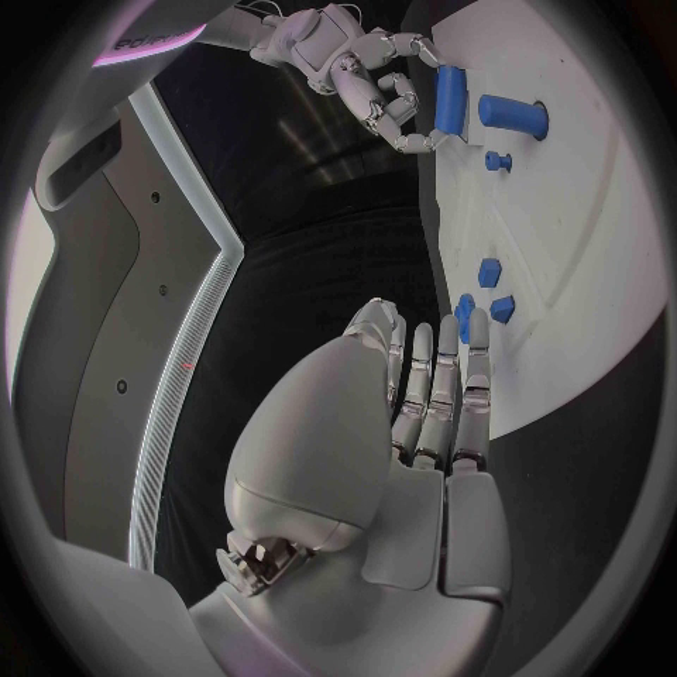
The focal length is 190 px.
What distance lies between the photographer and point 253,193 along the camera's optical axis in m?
1.324

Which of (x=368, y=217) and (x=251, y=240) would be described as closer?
(x=368, y=217)

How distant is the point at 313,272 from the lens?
3.913 ft

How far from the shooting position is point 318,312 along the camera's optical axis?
1.033 metres

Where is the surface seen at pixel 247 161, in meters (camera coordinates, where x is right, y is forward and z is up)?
(-0.691, 1.095, 1.066)

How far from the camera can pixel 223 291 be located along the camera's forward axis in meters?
1.538

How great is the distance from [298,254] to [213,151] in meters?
0.992

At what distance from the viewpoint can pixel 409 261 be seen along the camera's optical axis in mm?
957

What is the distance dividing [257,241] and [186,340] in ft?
3.377

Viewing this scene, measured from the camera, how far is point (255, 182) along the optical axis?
1.237 m

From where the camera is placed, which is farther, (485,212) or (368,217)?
(368,217)

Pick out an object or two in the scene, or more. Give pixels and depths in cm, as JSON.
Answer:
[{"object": "small pegs", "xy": [504, 309], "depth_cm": 12.3}]

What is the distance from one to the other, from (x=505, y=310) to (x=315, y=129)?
1318 mm

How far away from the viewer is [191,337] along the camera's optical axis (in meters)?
1.261

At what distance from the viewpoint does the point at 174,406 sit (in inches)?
40.80

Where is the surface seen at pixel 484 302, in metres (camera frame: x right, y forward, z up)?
(0.168, 0.185, 0.035)

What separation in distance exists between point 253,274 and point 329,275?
78.9 centimetres
